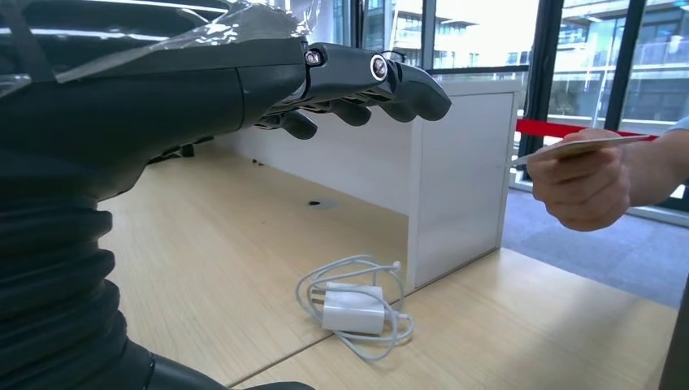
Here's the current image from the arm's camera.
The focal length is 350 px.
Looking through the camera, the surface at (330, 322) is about thirty-four centimetres away.
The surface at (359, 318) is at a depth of thirty-four centimetres.
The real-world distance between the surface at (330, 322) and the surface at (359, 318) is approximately three centimetres.
